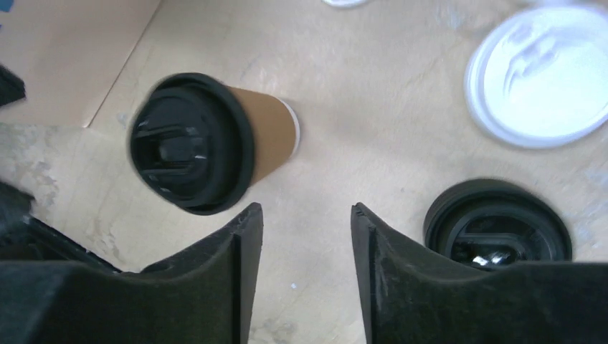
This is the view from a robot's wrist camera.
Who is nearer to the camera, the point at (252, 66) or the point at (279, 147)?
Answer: The point at (279, 147)
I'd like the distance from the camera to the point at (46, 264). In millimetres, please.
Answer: 34 millimeters
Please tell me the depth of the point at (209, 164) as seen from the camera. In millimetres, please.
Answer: 172 millimeters
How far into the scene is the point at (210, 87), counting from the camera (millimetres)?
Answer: 169 millimeters
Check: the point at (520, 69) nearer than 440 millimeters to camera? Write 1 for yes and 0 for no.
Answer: 1
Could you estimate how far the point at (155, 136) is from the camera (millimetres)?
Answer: 177 millimeters
